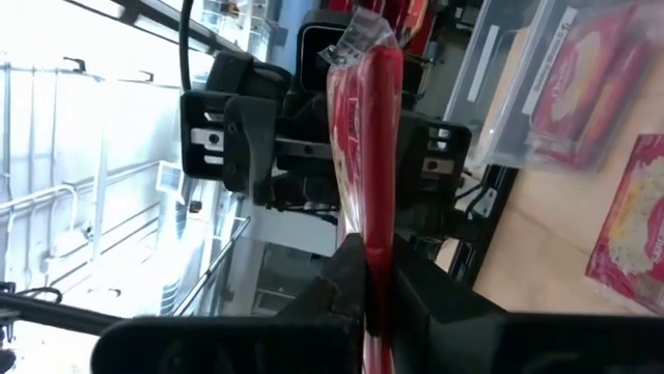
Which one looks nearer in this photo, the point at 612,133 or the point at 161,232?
the point at 612,133

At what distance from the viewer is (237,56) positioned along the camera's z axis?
0.28 metres

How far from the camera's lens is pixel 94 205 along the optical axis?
2.97 metres

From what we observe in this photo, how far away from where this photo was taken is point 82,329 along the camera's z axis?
2.022ft

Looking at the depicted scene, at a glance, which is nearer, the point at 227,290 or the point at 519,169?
the point at 519,169

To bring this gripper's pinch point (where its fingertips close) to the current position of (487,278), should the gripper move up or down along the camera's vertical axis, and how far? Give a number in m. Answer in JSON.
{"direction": "down", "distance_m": 0.134}

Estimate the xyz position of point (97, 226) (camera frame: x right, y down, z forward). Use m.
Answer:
(-2.157, 0.343, 3.026)

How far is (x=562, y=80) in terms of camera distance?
35.7 centimetres

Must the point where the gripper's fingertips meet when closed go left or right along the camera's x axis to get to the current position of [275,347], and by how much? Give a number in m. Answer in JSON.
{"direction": "left", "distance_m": 0.017}

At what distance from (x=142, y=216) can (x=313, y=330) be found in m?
4.39

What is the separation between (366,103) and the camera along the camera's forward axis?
7.5cm

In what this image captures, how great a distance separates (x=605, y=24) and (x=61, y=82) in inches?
122.11

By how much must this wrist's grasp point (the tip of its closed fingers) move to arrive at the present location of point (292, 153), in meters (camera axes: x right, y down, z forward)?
(-0.037, -0.041, 0.104)

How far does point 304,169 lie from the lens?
226 mm

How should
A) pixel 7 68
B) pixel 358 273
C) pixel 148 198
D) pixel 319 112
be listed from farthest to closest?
pixel 148 198 > pixel 7 68 > pixel 319 112 > pixel 358 273

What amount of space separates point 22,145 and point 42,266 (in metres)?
1.00

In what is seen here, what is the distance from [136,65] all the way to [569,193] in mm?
3629

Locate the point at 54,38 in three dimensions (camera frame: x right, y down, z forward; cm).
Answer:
(-189.3, -102.1, 224.8)

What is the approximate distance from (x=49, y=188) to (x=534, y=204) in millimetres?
3190

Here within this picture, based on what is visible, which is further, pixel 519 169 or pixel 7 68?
pixel 7 68

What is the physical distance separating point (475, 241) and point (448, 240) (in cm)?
15.3

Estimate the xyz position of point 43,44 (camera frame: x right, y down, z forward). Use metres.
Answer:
(-1.909, -0.955, 2.179)

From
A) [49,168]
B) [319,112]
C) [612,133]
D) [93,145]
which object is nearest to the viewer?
[319,112]

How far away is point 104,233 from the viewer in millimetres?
3261

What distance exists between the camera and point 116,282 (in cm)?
355.8

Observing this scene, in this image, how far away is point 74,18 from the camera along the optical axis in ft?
7.71

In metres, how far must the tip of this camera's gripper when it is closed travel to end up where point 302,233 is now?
5.03
